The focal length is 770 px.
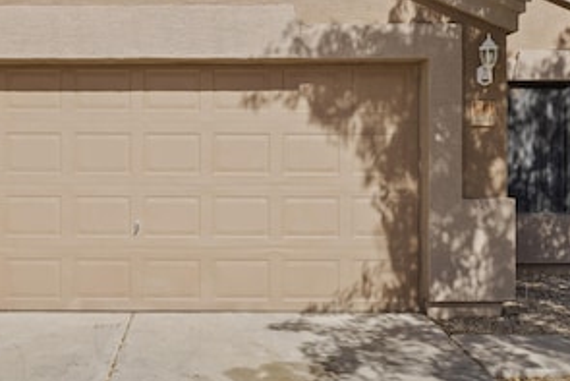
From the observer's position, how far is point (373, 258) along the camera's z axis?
8399 millimetres

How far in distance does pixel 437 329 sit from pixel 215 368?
8.33 ft

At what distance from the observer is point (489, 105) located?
8176mm

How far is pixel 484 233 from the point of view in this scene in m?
8.16

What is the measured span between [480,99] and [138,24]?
363 centimetres

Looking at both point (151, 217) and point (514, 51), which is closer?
point (151, 217)

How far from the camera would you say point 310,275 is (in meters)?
8.32

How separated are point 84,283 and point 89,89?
2.07m

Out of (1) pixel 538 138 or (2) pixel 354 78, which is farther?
(1) pixel 538 138

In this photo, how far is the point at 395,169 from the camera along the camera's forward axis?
330 inches

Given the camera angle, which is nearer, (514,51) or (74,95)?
(74,95)

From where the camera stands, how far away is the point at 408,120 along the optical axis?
8.36 m

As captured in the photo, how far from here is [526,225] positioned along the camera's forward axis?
36.2 feet

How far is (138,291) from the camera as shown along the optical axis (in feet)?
26.9

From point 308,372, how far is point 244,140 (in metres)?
2.80

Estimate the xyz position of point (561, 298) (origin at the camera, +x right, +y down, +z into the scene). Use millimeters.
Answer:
(3282, 1282, 9624)

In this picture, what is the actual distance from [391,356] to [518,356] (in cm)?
111

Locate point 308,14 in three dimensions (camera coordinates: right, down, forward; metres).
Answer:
(0.23, -1.83, 8.00)

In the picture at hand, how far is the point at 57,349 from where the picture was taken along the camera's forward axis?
6.83 metres

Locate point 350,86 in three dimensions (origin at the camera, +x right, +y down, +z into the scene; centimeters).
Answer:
(69, -112, 831)

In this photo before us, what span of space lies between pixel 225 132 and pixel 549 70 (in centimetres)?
515
